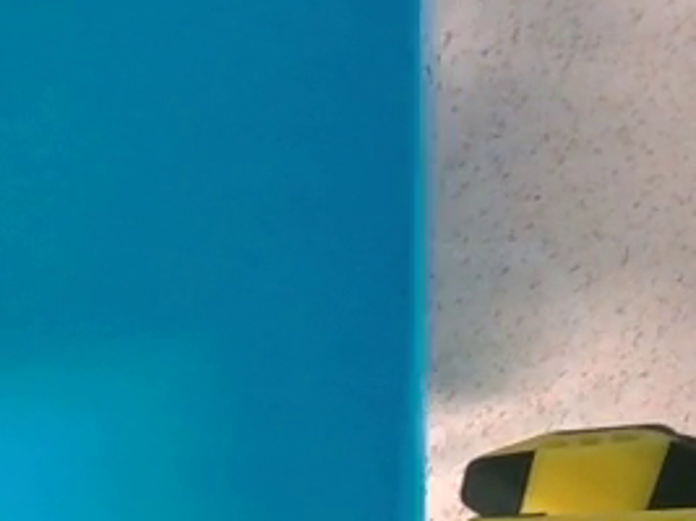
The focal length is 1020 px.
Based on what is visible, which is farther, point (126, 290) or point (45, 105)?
point (126, 290)

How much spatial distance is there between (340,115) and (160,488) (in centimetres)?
12.6

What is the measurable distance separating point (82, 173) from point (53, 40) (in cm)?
3.2

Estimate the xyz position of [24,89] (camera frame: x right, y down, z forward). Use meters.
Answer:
(-0.076, -0.039, 0.248)

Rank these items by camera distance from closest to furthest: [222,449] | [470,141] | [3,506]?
1. [3,506]
2. [222,449]
3. [470,141]

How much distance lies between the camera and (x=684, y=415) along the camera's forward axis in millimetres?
533

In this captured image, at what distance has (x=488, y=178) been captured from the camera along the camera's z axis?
15.36 inches

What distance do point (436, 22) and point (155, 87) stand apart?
4.93 inches

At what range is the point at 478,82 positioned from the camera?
380mm

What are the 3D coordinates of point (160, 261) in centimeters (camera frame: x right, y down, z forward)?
(-5.0, 0.1, 27.9)

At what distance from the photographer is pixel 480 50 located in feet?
1.245

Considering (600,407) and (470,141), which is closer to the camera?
(470,141)

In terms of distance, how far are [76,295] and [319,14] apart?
0.113 m

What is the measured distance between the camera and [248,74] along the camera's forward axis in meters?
0.295

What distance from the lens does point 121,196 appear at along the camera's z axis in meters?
0.269

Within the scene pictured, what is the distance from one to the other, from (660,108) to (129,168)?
29.8cm

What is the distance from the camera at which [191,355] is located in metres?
0.288

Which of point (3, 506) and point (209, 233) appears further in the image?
point (209, 233)

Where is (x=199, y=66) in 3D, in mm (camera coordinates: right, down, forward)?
(-40, -52, 283)

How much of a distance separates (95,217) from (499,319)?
18.9 centimetres

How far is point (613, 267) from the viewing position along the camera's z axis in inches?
18.23

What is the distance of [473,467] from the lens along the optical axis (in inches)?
12.31

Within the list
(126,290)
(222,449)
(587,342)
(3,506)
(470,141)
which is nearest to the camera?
(3,506)
